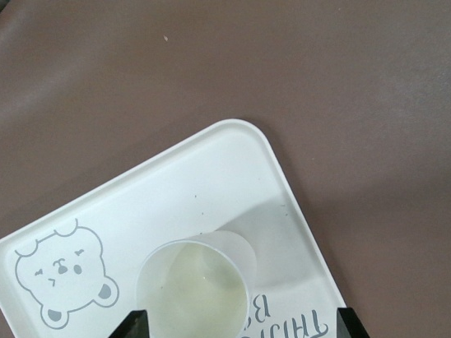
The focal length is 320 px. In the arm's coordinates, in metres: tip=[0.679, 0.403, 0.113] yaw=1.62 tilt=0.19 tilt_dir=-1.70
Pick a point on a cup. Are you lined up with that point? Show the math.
Cup: at (197, 279)
Where the gripper would land: (273, 257)
Error right in the image ≈ -0.064 m
Error up in the image ≈ -0.017 m
Image right, in the arm's axes = (cos(yaw), sin(yaw)) = (cos(1.62), sin(1.62)) = (-0.049, 0.999)
Image up, in the arm's axes = (-sin(yaw), cos(yaw)) = (-0.999, -0.049)
Move = error right * image right + error up * image up = -0.064 * (-0.049, 0.999) + (-0.017) * (-0.999, -0.049) = (0.020, -0.063) m
Target = tip + move = (0.679, 0.403) + (0.020, -0.063) = (0.699, 0.340) m
Distance to move = sqrt(0.020^2 + (-0.063)^2) = 0.066 m
Lined up (within 0.02 m)? 0.066 >= 0.02, so no
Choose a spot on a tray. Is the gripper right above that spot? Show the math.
Tray: at (220, 180)
Where the gripper would land: (273, 257)
Error right in the image ≈ -0.046 m
Error up in the image ≈ 0.066 m
Image right, in the arm's axes = (cos(yaw), sin(yaw)) = (cos(1.62), sin(1.62)) = (-0.049, 0.999)
Image up, in the arm's axes = (-sin(yaw), cos(yaw)) = (-0.999, -0.049)
Move = error right * image right + error up * image up = -0.046 * (-0.049, 0.999) + 0.066 * (-0.999, -0.049) = (-0.064, -0.049) m
Target = tip + move = (0.679, 0.403) + (-0.064, -0.049) = (0.615, 0.354) m
Distance to move = sqrt((-0.064)^2 + (-0.049)^2) = 0.081 m
Lined up (within 0.02 m)? 0.081 >= 0.02, so no
